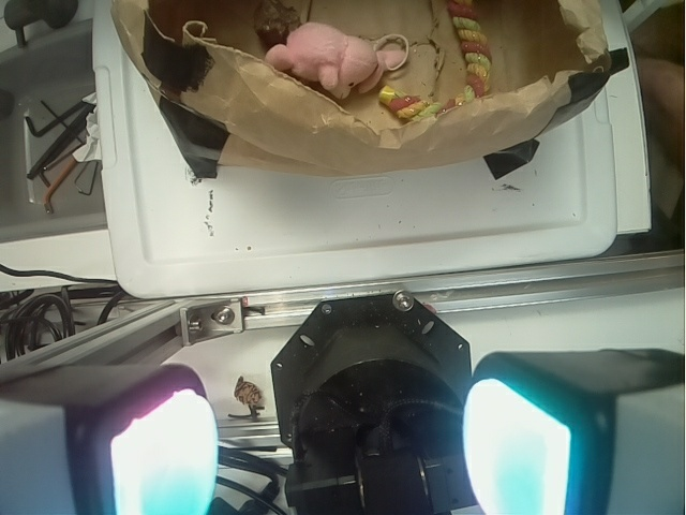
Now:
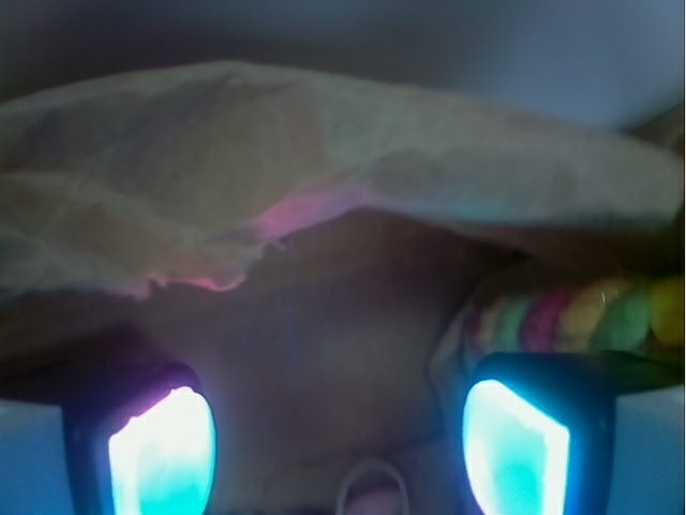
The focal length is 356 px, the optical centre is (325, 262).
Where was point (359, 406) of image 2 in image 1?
[370, 14]
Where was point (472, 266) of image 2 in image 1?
out of view
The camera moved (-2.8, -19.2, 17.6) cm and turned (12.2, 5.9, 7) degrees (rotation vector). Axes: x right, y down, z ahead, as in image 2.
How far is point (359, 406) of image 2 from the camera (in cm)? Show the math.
Match in image 1: (370, 14)
Lens distortion: too large to triangulate
Depth by eye ~ 13.4 cm
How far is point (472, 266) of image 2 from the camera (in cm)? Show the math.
Match in image 1: out of view, so can't triangulate
Depth by eye ~ 14.3 cm
